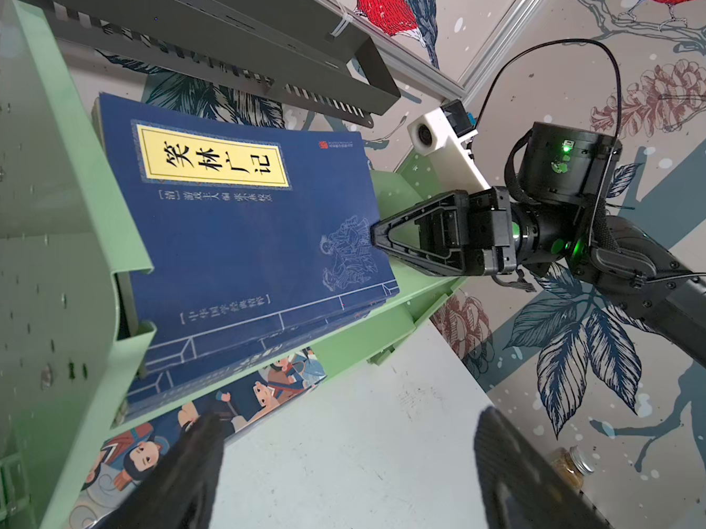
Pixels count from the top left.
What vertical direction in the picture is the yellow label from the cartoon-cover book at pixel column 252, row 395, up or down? Up
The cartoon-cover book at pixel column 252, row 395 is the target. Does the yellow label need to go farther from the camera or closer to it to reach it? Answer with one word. Farther
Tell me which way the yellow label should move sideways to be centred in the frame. Right
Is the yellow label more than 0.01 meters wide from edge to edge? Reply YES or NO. YES
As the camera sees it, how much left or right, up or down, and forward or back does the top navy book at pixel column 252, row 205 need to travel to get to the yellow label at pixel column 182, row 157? Left 0.034 meters, up 0.024 meters, back 0.019 meters
